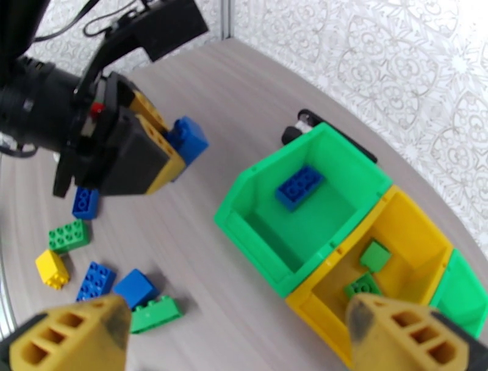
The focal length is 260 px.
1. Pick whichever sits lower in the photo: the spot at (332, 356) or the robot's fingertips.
the spot at (332, 356)
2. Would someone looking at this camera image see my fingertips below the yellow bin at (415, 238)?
yes
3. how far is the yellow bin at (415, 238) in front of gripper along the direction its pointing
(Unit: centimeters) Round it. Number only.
14
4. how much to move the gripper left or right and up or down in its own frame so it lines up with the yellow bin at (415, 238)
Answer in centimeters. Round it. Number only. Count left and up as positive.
-22, -9
